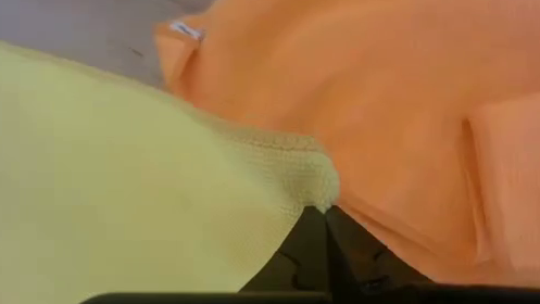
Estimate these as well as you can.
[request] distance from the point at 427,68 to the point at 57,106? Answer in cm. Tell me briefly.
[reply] About 20.3 cm.
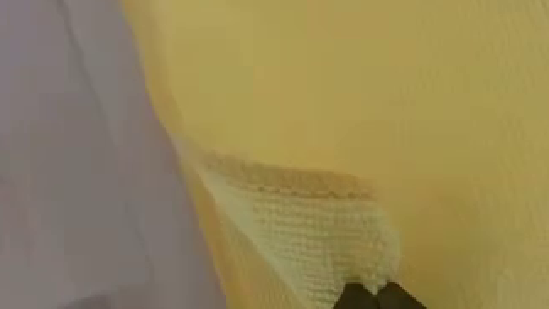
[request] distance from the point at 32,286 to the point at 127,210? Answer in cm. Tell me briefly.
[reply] About 5.1 cm.
